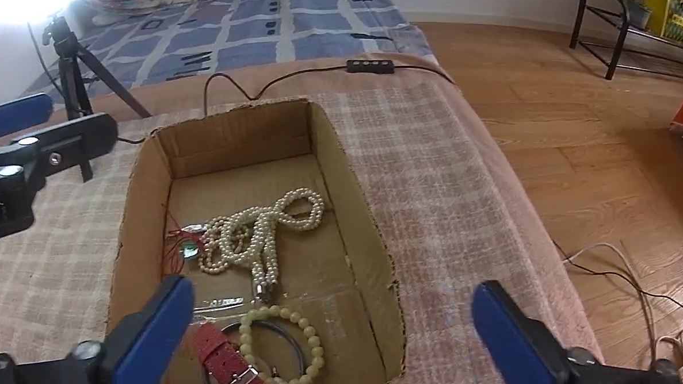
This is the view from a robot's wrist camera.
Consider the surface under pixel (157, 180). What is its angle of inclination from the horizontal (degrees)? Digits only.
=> 84
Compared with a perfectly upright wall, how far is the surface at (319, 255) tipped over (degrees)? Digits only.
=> 88
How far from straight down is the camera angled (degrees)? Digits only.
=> 43
